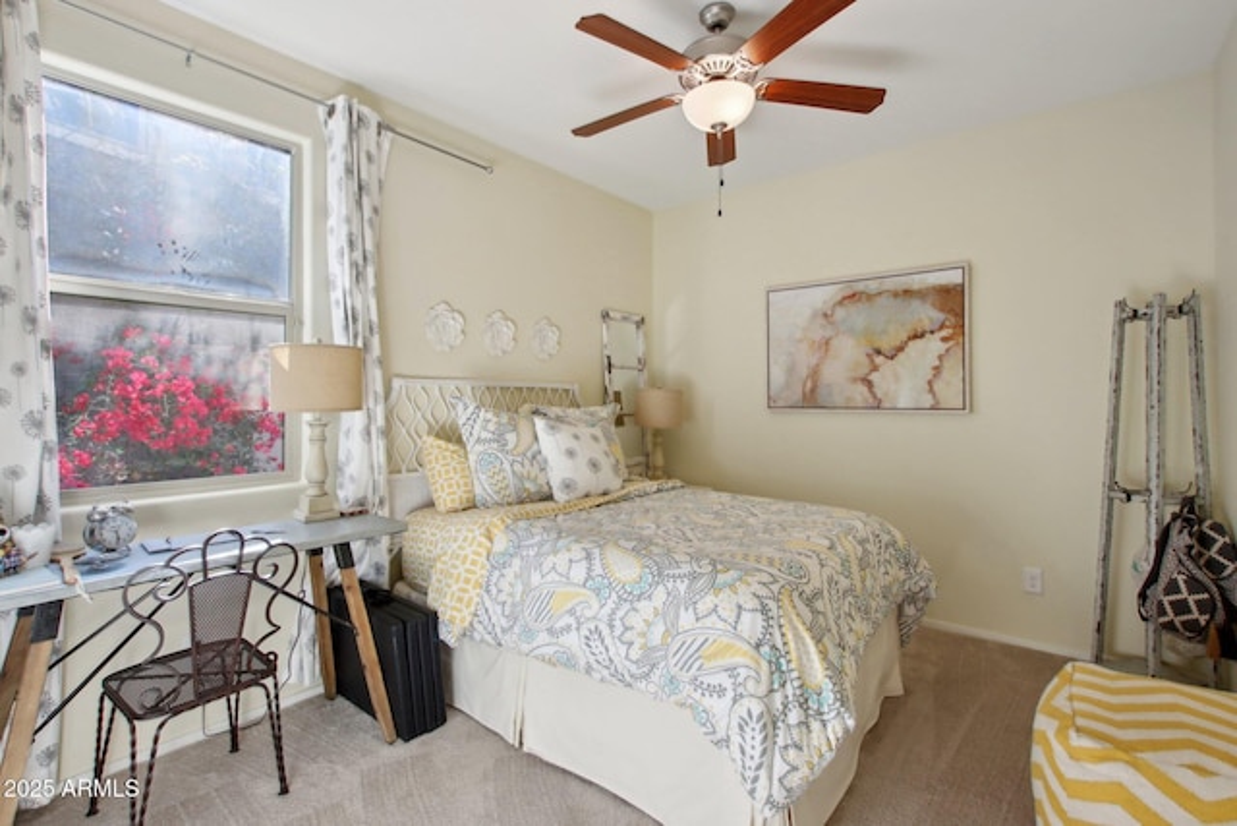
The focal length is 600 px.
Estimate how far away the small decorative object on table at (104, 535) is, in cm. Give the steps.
Opposite edges: (103, 504), (103, 567)
True span ≈ 19.3 cm
Span in the image = 567 - 504 = 63 px
Distance = focal length * true span / span in the image = 600 * 19.3 / 63 = 183.8 cm
